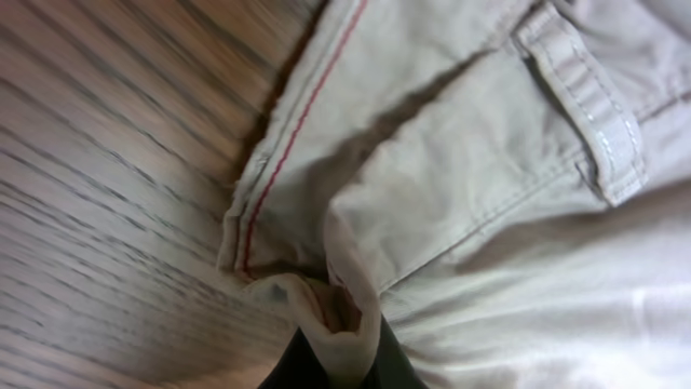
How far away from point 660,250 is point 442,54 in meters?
0.122

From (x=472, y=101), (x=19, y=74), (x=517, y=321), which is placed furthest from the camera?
(x=517, y=321)

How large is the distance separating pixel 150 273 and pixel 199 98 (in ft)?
0.165

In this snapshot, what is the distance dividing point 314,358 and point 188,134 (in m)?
0.057

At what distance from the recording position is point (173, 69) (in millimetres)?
75

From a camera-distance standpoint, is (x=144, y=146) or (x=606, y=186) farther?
(x=606, y=186)

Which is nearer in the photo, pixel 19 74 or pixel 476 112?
pixel 19 74

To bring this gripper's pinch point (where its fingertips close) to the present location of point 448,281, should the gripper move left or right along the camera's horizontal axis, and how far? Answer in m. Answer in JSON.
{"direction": "right", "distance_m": 0.034}

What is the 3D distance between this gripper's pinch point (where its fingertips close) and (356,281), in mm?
11

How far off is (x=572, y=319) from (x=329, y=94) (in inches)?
5.31

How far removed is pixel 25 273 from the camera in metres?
0.087

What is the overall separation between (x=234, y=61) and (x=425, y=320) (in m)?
0.102

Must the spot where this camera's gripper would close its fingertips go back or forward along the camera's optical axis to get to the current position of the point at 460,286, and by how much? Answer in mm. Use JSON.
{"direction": "forward", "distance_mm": 22}

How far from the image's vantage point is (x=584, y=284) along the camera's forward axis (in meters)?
0.134

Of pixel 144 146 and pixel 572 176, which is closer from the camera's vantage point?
pixel 144 146

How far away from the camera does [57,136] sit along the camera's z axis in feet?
0.249

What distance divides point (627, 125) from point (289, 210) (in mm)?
104

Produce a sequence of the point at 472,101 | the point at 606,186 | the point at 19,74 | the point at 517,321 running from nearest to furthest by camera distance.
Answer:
the point at 19,74 < the point at 472,101 < the point at 606,186 < the point at 517,321

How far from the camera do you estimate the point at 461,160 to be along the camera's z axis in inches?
3.95

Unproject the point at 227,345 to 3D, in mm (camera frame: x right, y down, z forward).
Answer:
(-38, 48, 111)

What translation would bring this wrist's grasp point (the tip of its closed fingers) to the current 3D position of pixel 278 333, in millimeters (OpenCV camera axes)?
(-21, 11, 18)

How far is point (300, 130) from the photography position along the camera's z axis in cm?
8.6

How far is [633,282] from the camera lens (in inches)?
5.47

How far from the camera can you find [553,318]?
0.139m

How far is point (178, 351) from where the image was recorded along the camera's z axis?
0.108 metres

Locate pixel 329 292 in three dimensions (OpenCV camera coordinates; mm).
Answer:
(-5, 27, 98)

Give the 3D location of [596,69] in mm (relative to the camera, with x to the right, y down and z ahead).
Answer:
(69, -35, 96)
